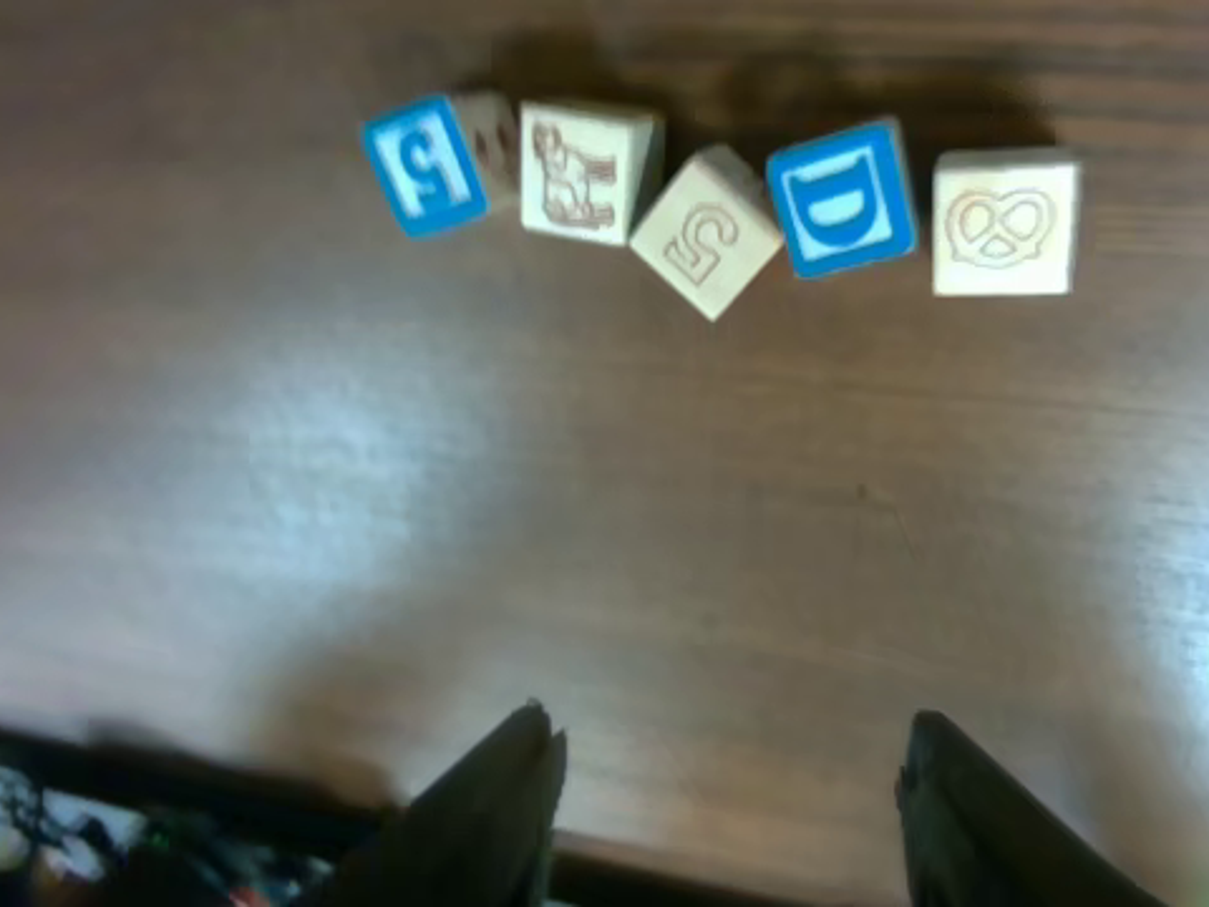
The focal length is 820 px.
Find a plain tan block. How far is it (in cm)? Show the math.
Position in the image: (709, 240)
Endpoints: (667, 189), (759, 268)
Size in the image = √((759 − 667)² + (268 − 189)²) = 121 px
Real size ≈ 3.0 cm
Distance from the camera = focal length × real size / size in the image = 820 × 3.0 / 121 = 20.3 cm
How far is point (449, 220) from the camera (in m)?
0.225
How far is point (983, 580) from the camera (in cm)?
26.4
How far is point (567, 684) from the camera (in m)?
0.335
